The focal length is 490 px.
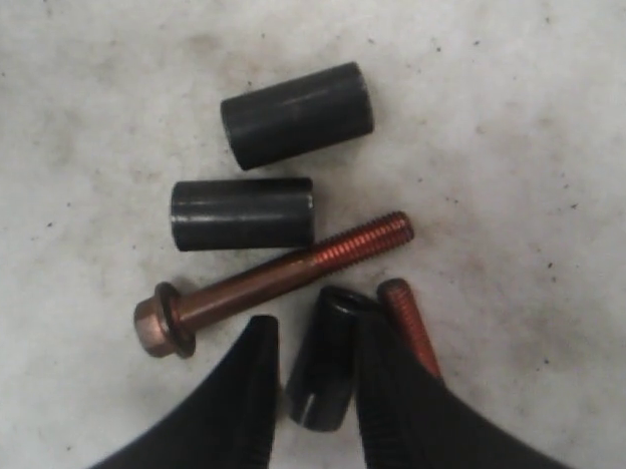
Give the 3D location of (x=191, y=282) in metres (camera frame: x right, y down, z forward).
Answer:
(-0.033, 0.013, 0.136)

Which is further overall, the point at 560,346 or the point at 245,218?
the point at 560,346

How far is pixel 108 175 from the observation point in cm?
12.9

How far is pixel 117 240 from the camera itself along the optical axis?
0.435 feet

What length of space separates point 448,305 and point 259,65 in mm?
83

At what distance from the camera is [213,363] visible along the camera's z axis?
141 mm

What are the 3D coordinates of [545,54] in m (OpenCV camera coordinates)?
(0.059, -0.046, 0.124)

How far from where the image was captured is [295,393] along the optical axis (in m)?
0.131

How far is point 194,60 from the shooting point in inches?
4.82

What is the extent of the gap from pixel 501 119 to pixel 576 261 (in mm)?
45

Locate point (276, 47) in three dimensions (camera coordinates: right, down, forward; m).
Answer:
(-0.009, -0.047, 0.122)

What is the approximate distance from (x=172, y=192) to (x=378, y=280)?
0.060m

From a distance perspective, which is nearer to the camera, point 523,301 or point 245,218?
point 245,218

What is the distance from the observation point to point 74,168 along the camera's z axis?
0.128 meters

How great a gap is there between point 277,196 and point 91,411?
8.5cm

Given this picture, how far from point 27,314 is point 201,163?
0.208ft

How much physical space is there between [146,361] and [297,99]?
84mm

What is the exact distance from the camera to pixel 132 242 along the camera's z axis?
13.3 cm

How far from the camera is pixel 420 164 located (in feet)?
0.426

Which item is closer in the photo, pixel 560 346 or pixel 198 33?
pixel 198 33

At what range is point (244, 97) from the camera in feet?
0.376
